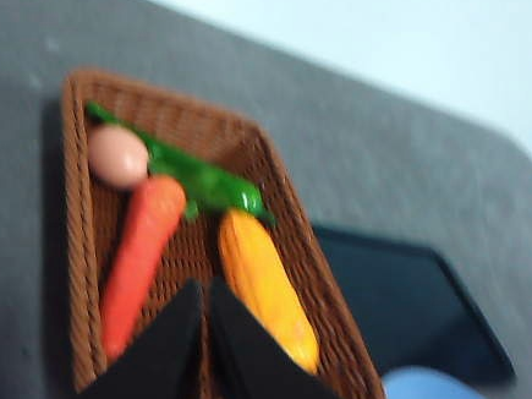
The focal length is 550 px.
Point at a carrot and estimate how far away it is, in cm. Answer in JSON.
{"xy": [138, 246], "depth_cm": 35.8}
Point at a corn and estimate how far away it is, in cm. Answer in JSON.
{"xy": [267, 285], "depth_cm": 37.2}
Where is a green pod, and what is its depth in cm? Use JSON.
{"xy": [196, 178], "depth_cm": 43.4}
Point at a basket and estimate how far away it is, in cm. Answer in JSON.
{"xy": [84, 268], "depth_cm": 30.0}
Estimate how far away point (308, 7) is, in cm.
82.4
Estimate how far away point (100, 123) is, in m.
0.441
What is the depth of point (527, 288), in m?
0.689
